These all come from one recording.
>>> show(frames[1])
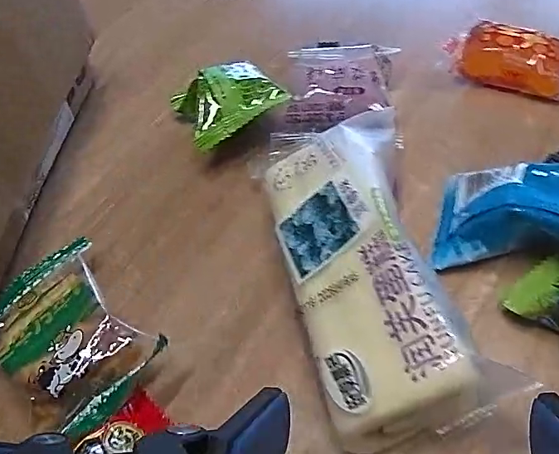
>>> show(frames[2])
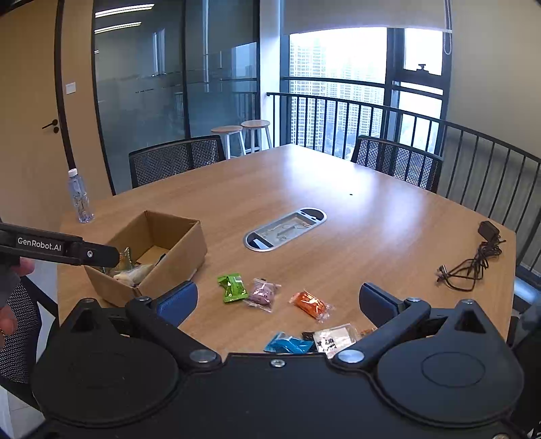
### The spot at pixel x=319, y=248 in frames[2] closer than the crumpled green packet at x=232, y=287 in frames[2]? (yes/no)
No

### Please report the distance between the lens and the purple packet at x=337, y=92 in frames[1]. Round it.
~10 inches

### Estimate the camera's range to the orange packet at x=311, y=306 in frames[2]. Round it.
~16 inches

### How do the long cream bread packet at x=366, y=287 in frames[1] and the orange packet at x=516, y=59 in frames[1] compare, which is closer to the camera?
The long cream bread packet

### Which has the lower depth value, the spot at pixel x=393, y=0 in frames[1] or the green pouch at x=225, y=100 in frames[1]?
The green pouch at x=225, y=100 in frames[1]

